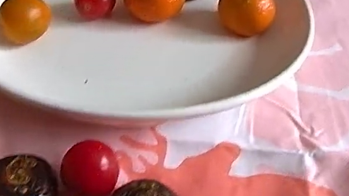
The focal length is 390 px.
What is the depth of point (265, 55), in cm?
24.5
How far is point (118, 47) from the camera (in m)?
0.264
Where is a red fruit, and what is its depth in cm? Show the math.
Pixel: (89, 168)
Edge pixels: (60, 164), (118, 178)
Span in pixels = √((118 - 60)² + (178 - 164)²) = 60 px
Actual span ≈ 2.9 cm
Distance from the camera = focal length · actual span / span in pixels = 390 · 2.9 / 60 = 18.9 cm
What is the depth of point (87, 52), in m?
0.262
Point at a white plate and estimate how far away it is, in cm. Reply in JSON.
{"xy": [124, 86], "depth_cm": 24.1}
